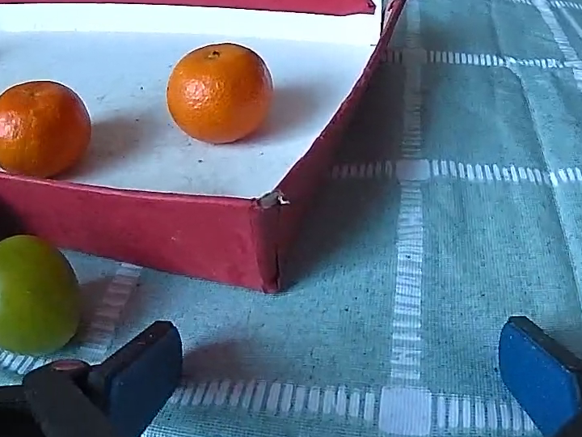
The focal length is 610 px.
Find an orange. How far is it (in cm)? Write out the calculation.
Position in the image: (219, 86)
Edge pixels: (166, 93), (272, 93)
Span in the image = 272 − 166 = 106 px
Real span ≈ 4.3 cm
Distance = focal length × real span / span in the image = 610 × 4.3 / 106 = 24.7 cm
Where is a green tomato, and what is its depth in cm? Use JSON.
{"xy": [26, 299], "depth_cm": 14.6}
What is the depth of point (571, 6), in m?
0.390
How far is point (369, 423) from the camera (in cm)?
14.4
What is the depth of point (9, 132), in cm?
21.0
